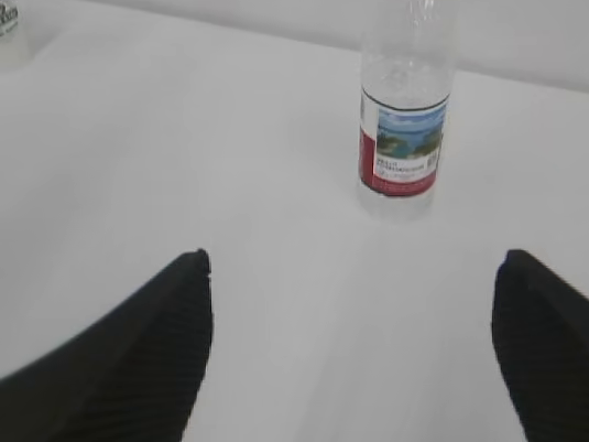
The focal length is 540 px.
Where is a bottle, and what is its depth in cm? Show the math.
Pixel: (410, 39)
Edges: (361, 71), (453, 77)
Span in the image = sqrt((453 - 361)^2 + (77 - 71)^2) = 92 px
Physical span: about 6.2 cm
Distance = focal length * physical span / span in the image = 540 * 6.2 / 92 = 36.4 cm
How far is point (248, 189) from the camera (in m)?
0.464
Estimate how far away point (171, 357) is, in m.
0.096
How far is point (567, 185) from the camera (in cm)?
47.7
